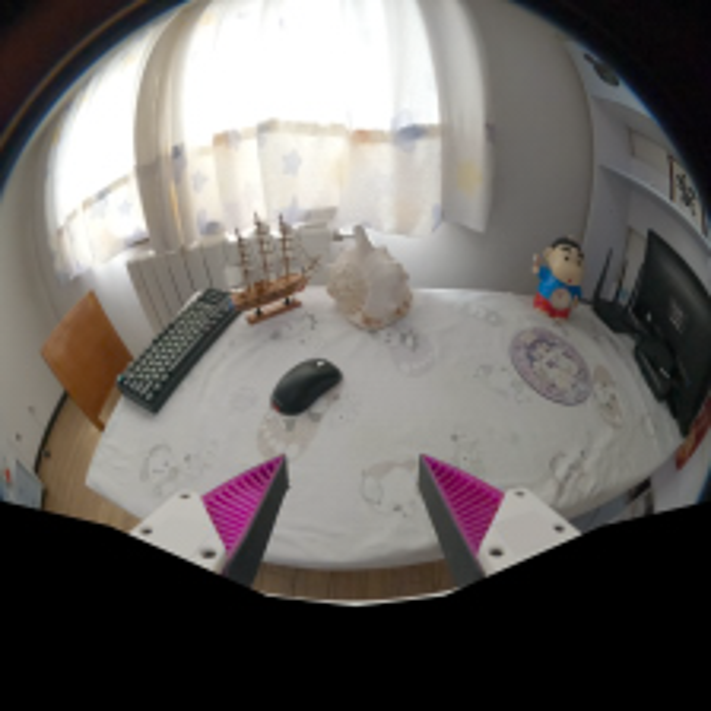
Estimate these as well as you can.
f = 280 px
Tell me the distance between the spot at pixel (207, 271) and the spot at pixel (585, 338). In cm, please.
118.7 centimeters
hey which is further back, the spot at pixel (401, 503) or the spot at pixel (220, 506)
the spot at pixel (401, 503)
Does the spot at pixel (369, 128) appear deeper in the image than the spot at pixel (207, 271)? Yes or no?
no
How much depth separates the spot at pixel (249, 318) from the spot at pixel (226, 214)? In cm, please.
11.6 centimeters
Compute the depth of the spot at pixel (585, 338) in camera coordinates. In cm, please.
55.1 centimeters
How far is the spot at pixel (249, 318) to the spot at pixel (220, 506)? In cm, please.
55.0 centimeters
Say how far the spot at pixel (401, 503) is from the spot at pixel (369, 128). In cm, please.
80.4 centimeters
